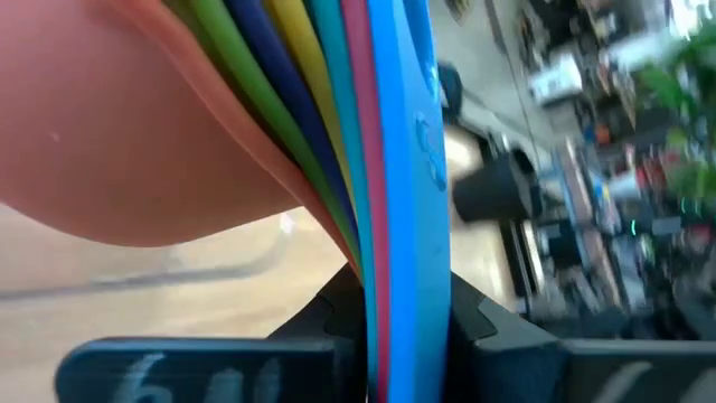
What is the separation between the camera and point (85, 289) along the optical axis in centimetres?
19.3

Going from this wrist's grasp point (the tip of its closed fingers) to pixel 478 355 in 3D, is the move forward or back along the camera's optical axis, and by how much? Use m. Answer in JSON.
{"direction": "back", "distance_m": 0.053}

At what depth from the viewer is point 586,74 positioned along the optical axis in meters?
3.090

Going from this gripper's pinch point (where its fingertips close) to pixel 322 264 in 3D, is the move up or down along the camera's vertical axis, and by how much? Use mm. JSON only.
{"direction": "down", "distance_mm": 35}

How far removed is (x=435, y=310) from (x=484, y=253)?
1.874ft

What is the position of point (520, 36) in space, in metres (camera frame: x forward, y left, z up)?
(3.768, -1.683, 1.761)

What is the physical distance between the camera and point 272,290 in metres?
0.279

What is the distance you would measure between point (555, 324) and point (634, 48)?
3.194m

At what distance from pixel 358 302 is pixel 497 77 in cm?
381.4

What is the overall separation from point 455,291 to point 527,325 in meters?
0.016

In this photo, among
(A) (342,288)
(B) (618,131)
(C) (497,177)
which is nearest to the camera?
(A) (342,288)

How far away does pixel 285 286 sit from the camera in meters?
0.289

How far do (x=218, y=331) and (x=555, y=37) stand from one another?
4.152 meters

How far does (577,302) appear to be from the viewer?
45.7cm

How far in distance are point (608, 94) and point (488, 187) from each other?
3.149 m

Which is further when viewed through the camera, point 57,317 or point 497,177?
point 497,177

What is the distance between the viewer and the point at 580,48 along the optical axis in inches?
125.28

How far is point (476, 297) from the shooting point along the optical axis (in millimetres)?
75

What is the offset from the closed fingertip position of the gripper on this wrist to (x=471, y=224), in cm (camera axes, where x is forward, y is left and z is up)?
(47.6, -17.0, -1.3)

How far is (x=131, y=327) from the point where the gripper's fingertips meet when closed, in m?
0.176

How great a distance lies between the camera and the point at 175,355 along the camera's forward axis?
0.035 meters

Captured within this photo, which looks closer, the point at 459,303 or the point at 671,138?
the point at 459,303

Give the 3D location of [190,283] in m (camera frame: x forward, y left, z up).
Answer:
(0.235, 0.110, -0.052)

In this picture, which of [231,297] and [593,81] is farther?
[593,81]

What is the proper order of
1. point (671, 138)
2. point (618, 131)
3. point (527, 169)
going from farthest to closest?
point (618, 131) → point (671, 138) → point (527, 169)

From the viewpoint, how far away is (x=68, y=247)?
0.631ft

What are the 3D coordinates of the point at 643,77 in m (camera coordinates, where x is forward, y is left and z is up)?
(2.676, -2.118, 0.946)
